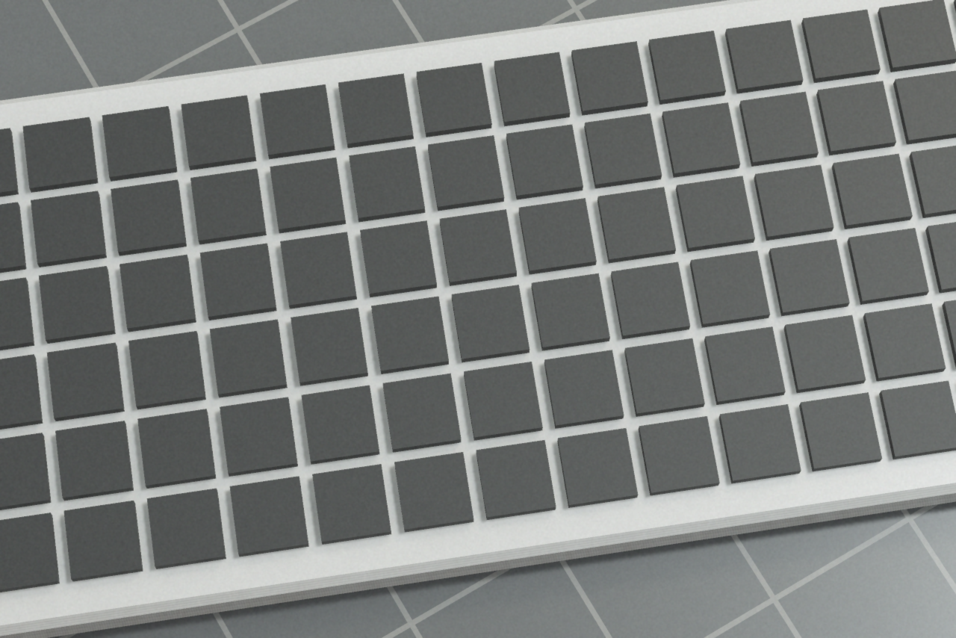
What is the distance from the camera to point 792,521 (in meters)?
0.574

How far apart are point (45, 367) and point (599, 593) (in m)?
0.139

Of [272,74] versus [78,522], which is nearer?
[78,522]

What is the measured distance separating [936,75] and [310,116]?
0.151 meters

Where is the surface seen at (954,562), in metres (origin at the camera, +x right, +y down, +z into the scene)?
(0.112, 0.057, 0.580)

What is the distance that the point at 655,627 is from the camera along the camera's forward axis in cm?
57.5

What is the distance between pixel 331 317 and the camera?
22.78 inches

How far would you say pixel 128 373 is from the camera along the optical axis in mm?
577

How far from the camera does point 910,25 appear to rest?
0.602 m

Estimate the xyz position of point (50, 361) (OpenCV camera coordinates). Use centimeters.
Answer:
(-9.9, 1.0, 57.5)

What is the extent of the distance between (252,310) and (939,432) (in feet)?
0.530

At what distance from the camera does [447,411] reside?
1.877 ft

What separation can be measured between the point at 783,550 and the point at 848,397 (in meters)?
0.039

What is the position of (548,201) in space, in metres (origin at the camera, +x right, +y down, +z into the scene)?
(0.017, -0.028, 0.591)

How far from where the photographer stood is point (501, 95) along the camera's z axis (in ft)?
1.954

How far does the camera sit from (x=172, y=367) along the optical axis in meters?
0.575

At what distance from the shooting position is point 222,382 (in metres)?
0.574

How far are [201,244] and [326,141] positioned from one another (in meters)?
0.039

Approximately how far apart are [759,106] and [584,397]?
8.4 centimetres
